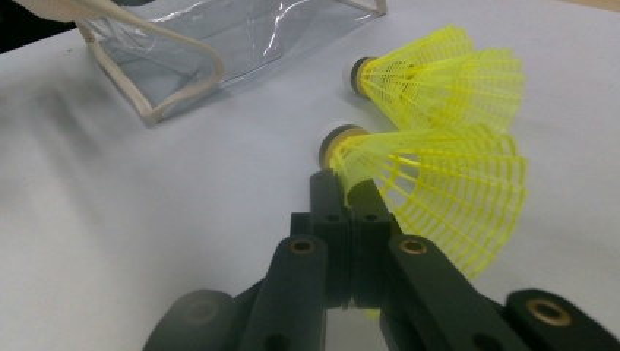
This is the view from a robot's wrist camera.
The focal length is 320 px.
1. between the spot at pixel (222,288) and the spot at pixel (151,68) which is further from camera
A) the spot at pixel (222,288)
B) the spot at pixel (151,68)
B
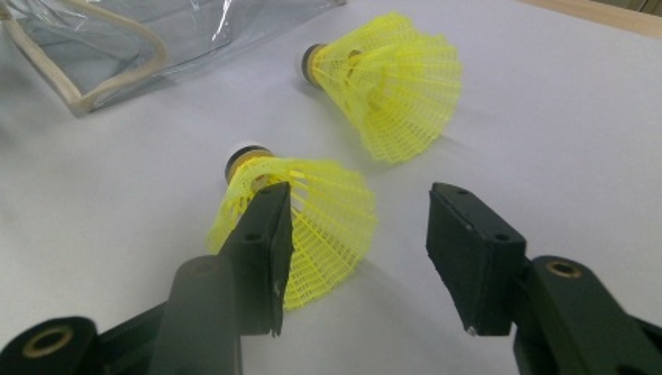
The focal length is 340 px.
2. between the spot at pixel (531,283) and the spot at pixel (455,66) which is further from camera
A) the spot at pixel (531,283)
B) the spot at pixel (455,66)
B
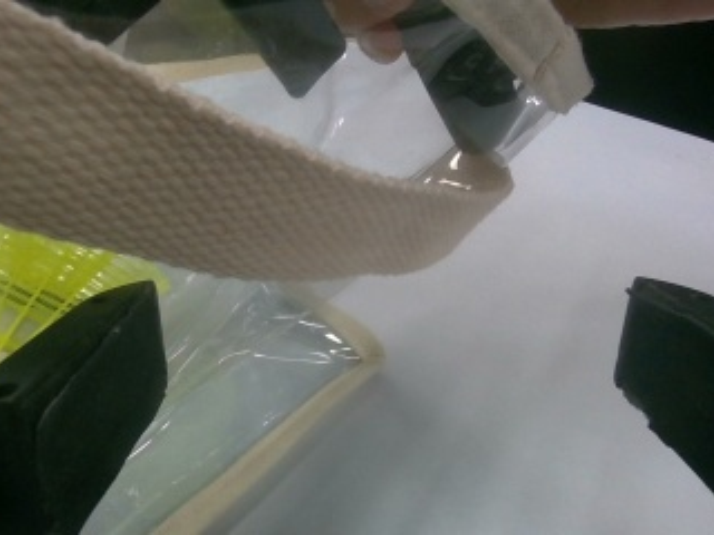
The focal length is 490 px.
3. between the spot at pixel (445,362) and the spot at pixel (686,264) which is further from camera
A) the spot at pixel (686,264)
B) the spot at pixel (445,362)
A
